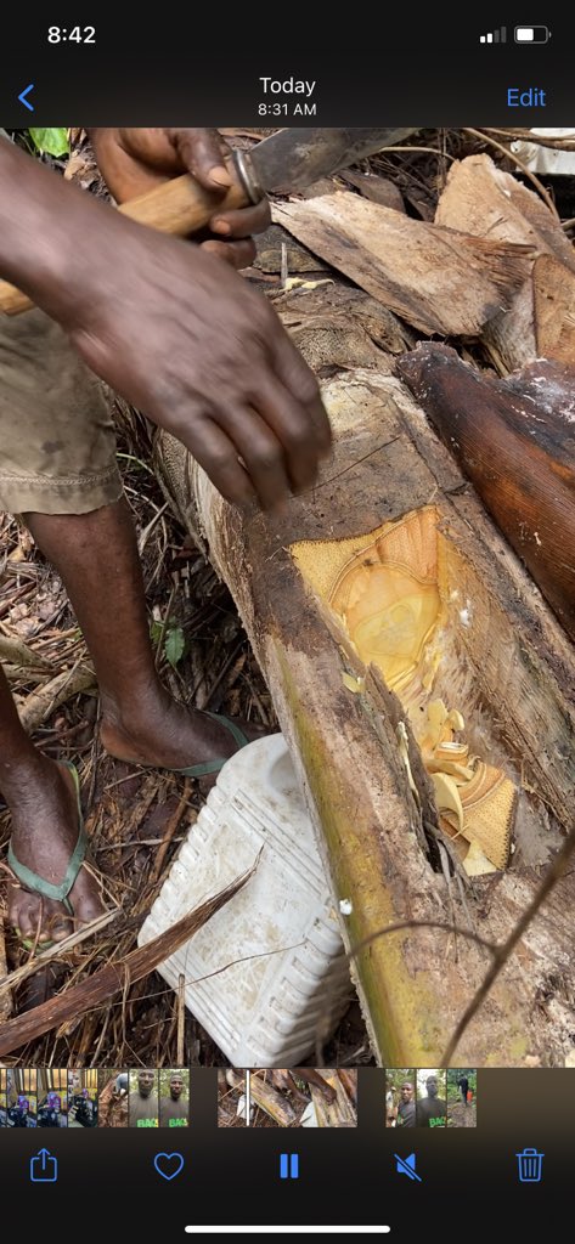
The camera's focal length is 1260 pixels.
What distance separates the point at column 478, row 1044 from the camera, in meters?
Answer:
0.95m.
Is it more than 0.85m from the camera to the white plastic container? (yes/no)
Answer:
Yes.
Which of the point at column 321, row 705 and the green flip flop sandal located at column 48, row 885 is the camera farther from?
Answer:
The green flip flop sandal located at column 48, row 885.
I'd like the distance from the camera to the point at column 102, row 559. Give it in meters.
Answer:
1.38m.
